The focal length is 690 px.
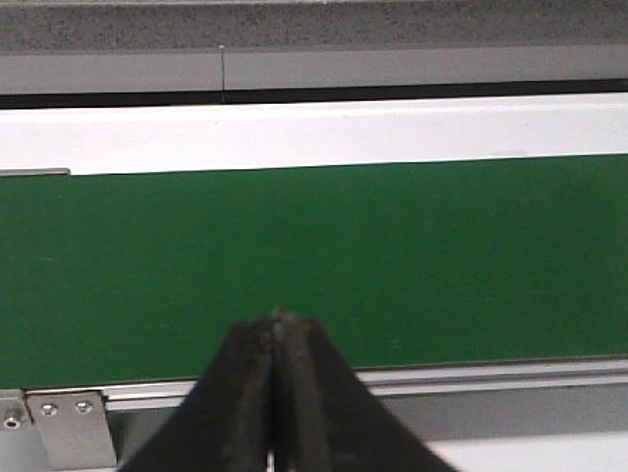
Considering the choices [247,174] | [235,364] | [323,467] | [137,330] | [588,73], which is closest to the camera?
[323,467]

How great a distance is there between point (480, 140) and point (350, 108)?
0.364 ft

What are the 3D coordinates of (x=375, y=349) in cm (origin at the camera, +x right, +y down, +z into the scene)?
(3.0, 5.4, 34.2)

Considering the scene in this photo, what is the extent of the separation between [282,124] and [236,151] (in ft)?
0.17

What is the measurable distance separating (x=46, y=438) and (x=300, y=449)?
0.959ft

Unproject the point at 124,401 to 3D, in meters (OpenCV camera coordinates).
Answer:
(-0.089, 0.078, 0.327)

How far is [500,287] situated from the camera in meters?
0.37

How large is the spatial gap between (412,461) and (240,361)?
0.03m

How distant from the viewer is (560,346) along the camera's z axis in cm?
35.0

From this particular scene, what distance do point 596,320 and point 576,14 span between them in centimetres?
30.5

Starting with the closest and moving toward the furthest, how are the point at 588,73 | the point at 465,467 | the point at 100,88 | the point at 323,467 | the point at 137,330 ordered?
1. the point at 323,467
2. the point at 137,330
3. the point at 465,467
4. the point at 100,88
5. the point at 588,73

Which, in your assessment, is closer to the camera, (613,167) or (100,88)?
(613,167)

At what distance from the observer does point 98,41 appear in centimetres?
53.2

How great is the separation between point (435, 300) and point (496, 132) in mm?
261

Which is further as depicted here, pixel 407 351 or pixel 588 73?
pixel 588 73

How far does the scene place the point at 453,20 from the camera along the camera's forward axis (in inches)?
21.87

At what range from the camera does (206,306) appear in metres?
0.35

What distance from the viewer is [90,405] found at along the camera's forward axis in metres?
0.32

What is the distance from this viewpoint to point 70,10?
0.51 metres

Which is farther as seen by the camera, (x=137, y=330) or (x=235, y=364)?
(x=137, y=330)

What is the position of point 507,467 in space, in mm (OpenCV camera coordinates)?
(101, 120, 380)

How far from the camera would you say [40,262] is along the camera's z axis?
36.8 centimetres

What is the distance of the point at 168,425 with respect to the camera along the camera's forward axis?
0.08 metres
